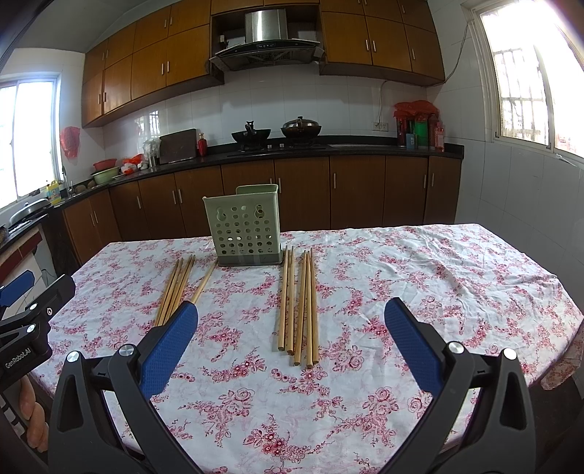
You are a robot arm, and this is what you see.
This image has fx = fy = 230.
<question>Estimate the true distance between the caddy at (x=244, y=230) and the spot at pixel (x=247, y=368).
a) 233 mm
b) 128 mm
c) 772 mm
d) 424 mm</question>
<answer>a) 233 mm</answer>
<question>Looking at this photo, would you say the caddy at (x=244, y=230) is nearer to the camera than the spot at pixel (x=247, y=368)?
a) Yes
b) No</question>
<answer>b) No</answer>
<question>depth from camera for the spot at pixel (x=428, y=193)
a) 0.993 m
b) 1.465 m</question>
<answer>b) 1.465 m</answer>
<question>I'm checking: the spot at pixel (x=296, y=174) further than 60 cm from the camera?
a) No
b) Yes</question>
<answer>b) Yes</answer>
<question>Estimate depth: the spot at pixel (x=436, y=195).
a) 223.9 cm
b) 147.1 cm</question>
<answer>b) 147.1 cm</answer>
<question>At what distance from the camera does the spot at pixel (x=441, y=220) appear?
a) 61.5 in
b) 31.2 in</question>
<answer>a) 61.5 in</answer>
